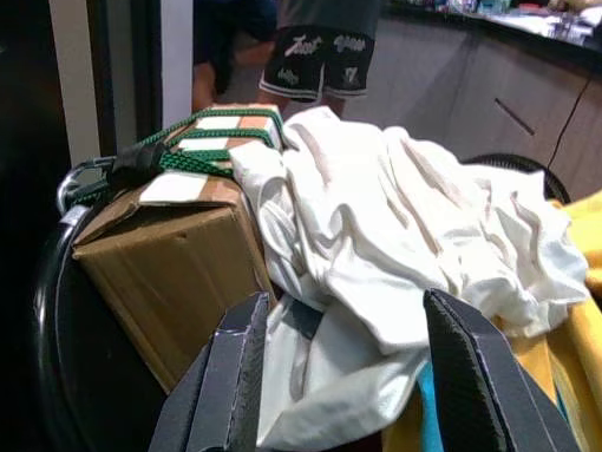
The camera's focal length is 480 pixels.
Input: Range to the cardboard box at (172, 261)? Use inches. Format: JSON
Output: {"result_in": 11.0}
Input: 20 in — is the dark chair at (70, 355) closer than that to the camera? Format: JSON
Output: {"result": true}
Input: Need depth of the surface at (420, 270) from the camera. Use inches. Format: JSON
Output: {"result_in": 9.8}
